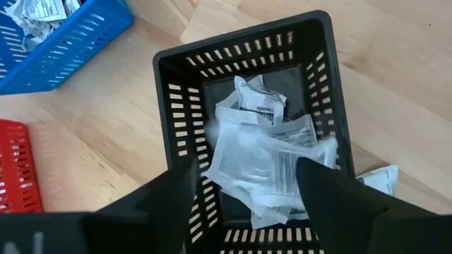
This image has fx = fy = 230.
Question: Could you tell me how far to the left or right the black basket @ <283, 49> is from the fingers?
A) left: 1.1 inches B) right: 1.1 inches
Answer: B)

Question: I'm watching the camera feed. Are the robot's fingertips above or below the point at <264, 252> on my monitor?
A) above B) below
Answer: A)

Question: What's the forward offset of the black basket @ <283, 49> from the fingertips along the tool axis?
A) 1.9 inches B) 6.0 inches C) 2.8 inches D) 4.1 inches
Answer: C)

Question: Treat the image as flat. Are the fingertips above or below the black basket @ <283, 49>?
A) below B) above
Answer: A)

